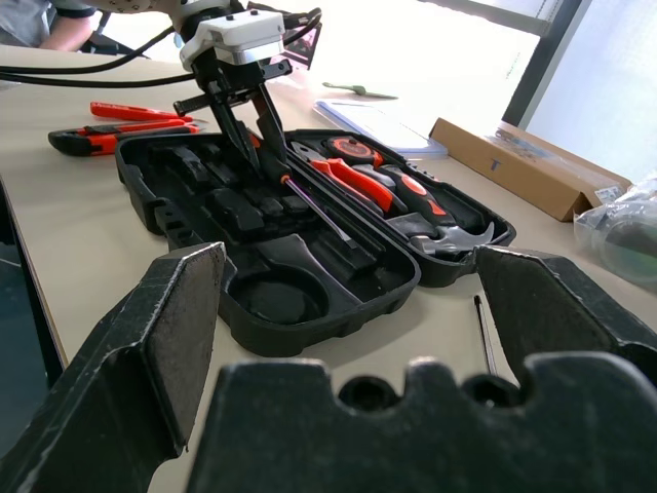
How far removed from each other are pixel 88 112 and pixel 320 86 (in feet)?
1.612

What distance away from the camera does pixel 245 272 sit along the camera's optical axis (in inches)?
9.71

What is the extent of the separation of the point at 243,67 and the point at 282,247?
0.152 metres

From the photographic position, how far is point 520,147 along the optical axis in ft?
1.932

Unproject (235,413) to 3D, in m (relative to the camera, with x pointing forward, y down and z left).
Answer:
(0.047, 0.020, 0.010)

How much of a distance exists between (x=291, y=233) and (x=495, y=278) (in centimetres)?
22.1

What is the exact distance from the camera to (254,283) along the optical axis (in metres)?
0.245

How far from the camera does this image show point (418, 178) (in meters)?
0.434

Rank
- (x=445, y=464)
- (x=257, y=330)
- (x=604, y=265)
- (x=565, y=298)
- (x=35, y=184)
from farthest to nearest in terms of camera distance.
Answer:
1. (x=604, y=265)
2. (x=35, y=184)
3. (x=257, y=330)
4. (x=565, y=298)
5. (x=445, y=464)

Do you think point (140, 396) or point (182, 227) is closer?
point (140, 396)

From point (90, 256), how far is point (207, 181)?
0.339 ft

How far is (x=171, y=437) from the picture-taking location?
0.065 m

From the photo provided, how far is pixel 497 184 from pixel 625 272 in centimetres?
20.9

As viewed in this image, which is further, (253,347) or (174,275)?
(253,347)

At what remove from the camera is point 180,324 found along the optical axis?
6.9cm

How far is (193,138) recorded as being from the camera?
1.169 feet

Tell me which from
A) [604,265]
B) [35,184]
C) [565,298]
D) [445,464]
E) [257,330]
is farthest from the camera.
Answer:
[604,265]

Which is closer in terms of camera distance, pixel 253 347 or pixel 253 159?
pixel 253 347

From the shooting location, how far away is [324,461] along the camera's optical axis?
0.139 ft

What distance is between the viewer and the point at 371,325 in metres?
0.255

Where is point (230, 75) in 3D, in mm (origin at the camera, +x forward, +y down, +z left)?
(318, -131, 73)

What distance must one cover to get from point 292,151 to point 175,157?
0.104 m

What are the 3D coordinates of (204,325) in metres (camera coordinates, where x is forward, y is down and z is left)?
(0.085, 0.018, 0.025)
